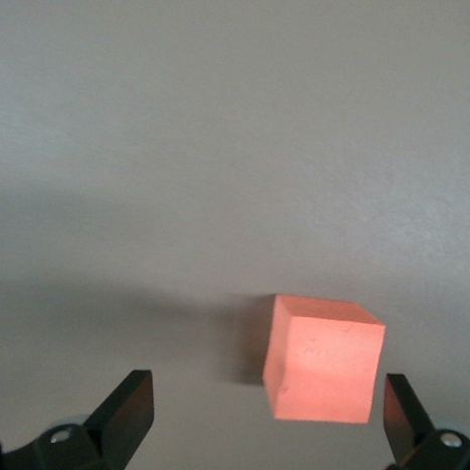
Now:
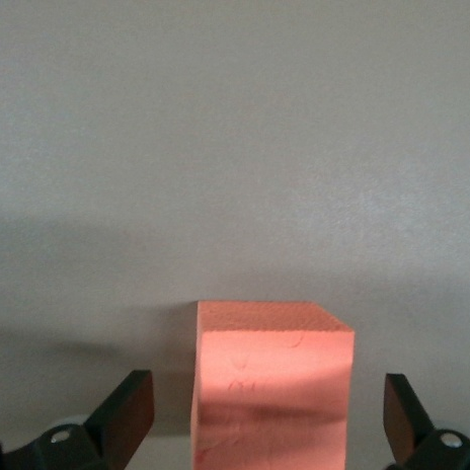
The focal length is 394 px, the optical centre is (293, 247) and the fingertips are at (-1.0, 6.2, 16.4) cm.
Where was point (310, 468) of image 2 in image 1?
[348, 411]
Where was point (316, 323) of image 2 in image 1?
[360, 317]
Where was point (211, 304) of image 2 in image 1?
[285, 297]
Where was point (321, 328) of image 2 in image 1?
[363, 321]
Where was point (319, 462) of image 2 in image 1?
[354, 407]
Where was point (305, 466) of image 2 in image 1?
[345, 408]
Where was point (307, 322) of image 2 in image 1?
[354, 316]
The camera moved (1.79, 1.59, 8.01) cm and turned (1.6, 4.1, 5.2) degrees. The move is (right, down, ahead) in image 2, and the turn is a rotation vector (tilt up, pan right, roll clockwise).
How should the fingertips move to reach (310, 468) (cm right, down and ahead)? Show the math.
In image 1: (348, 411)
Lens distortion: small
Without the rotation = (348, 411) rotated by (-1.6, -4.1, -5.2) degrees = (335, 418)
Shift in y = 418 − 468 = -50 px
Pixels from centre = 418 − 247 = 171 px
Depth = (focal length × move down − pixels from centre × move ahead) ÷ shift = (394 × 1.59 − 171 × 8.01) ÷ (-50) = (626.46 − 1369.71) ÷ (-50) = -743.25 ÷ (-50) = 14.9 cm
Right of the camera = (x − centre x) × depth ÷ focal length = (310 − 293) × 14.9 ÷ 394 = 0.6 cm
Down from the camera = (y − centre y) × depth ÷ focal length = (468 − 247) × 14.9 ÷ 394 = 8.4 cm
From the fingertips = (right, down, depth) − fingertips = (0.6, 8.4, 14.9) − (-1.0, 6.2, 16.4) = (1.6, 2.2, -1.5) cm
Between the fingers? no
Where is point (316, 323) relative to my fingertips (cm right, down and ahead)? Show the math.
In image 1: (360, 317)
Lens distortion: small
Without the rotation = (360, 317) rotated by (-1.6, -4.1, -5.2) degrees = (338, 323)
Shift in x = 338 − 316 = 22 px
Pixels from centre = 338 − 293 = 45 px
Depth = (focal length × move right − pixels from centre × move ahead) ÷ shift = (394 × 1.79 − 45 × 8.01) ÷ 22 = (705.26 − 360.45) ÷ 22 = 344.81 ÷ 22 = 15.7 cm
Right of the camera = (x − centre x) × depth ÷ focal length = (316 − 293) × 15.7 ÷ 394 = 0.9 cm
Down from the camera = (y − centre y) × depth ÷ focal length = (323 − 247) × 15.7 ÷ 394 = 3.0 cm
From the fingertips = (right, down, depth) − fingertips = (0.9, 3.0, 15.7) − (-1.0, 6.2, 16.4) = (1.9, -3.2, -0.7) cm
Between the fingers? no
